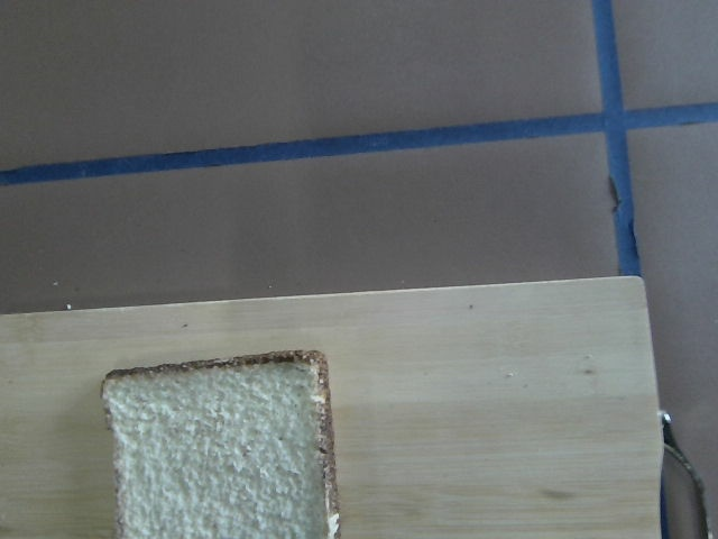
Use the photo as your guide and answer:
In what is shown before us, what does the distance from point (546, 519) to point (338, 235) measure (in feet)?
0.558

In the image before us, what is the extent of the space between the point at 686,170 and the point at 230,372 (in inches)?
9.85

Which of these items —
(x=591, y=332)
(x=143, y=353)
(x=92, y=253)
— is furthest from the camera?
(x=92, y=253)

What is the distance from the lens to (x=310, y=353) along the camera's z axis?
25.7 cm

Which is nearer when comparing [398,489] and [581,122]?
[398,489]

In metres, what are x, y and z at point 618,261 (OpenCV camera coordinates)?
(0.130, -0.003, 0.261)

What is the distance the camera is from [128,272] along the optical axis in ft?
0.939

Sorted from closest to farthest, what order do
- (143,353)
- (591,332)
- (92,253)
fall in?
(591,332)
(143,353)
(92,253)

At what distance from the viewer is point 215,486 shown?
0.831 ft

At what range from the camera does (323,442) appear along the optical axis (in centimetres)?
25.2

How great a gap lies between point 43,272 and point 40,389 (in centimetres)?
6.6

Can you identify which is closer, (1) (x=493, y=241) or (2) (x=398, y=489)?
(2) (x=398, y=489)

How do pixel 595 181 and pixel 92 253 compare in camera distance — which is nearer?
pixel 595 181

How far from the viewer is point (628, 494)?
0.783ft

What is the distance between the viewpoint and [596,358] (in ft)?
0.803

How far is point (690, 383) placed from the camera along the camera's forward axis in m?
0.252

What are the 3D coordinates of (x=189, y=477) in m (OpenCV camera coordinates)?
(-0.084, 0.103, 0.255)

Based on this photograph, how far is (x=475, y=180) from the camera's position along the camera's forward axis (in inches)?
10.68

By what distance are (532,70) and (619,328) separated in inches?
5.48

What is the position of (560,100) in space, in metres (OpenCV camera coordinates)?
(0.104, -0.087, 0.270)

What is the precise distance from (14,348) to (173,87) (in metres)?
0.165

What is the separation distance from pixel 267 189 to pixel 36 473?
189 millimetres

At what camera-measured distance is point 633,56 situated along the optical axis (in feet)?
0.880
